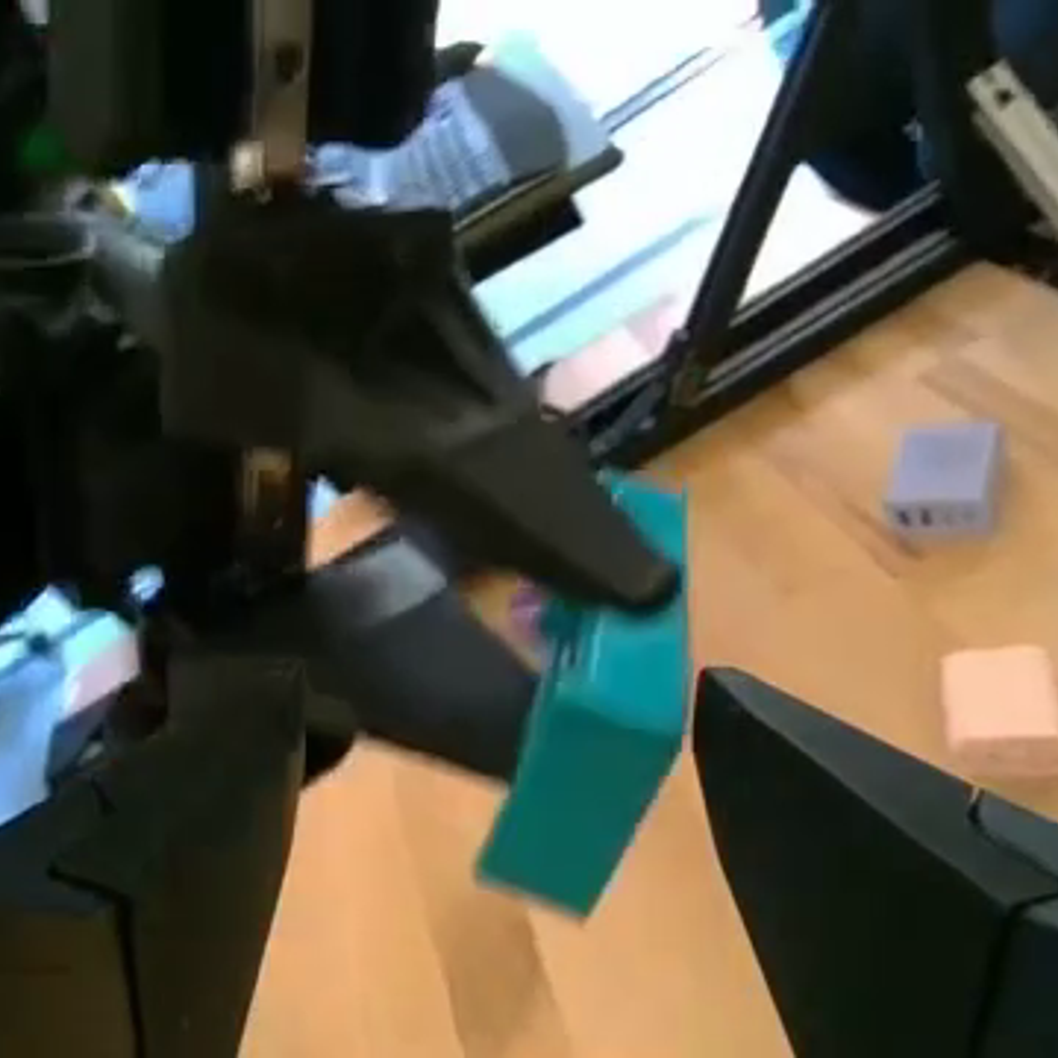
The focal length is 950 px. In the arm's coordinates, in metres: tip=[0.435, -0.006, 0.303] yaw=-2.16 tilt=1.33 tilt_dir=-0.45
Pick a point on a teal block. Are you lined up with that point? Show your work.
Teal block: at (606, 730)
Going straight down, the gripper lands at: (529, 749)
Gap right in the picture ≈ 0.010 m
Gap up in the picture ≈ -0.004 m
Picture right, in the arm's axes = (cos(yaw), sin(yaw)) = (cos(-2.16), sin(-2.16)) = (-0.556, -0.831)
Picture up, in the arm's axes = (-sin(yaw), cos(yaw)) = (0.831, -0.556)
Move = gap right × picture right + gap up × picture up = 0.010 × (-0.556, -0.831) + (-0.004) × (0.831, -0.556) = (-0.009, -0.006) m
New position = tip + move = (0.435, -0.006) + (-0.009, -0.006) = (0.426, -0.012) m
Length of the move = √((-0.009)² + (-0.006)²) = 0.011 m
Lined up (within 0.02 m)? 0.011 < 0.02, so yes
